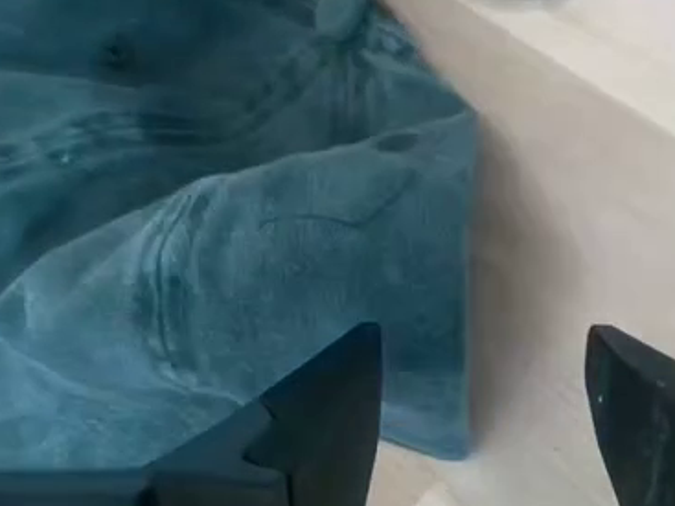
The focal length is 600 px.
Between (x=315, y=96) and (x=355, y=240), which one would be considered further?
(x=315, y=96)

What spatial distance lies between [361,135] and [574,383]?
0.082 m

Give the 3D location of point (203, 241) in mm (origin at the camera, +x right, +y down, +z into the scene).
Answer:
(-27, -2, 131)

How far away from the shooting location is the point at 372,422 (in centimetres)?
9.2

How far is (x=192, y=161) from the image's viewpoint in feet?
0.568

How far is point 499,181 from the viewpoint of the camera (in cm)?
14.3

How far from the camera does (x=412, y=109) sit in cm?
15.2

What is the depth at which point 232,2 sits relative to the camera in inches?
7.07

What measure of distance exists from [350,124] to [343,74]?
15 millimetres

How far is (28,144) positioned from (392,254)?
0.104 m

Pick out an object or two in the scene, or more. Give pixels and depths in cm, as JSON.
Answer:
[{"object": "cloth", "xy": [181, 262], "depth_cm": 13.2}]

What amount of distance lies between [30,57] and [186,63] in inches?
1.56

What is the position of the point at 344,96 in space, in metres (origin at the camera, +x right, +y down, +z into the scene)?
(0.003, -0.042, 0.164)

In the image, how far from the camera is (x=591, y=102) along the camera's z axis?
13.2 cm

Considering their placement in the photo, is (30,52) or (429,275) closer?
(429,275)

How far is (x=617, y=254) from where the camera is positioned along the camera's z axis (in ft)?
0.404

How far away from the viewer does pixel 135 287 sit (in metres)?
0.135

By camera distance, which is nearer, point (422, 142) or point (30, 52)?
point (422, 142)
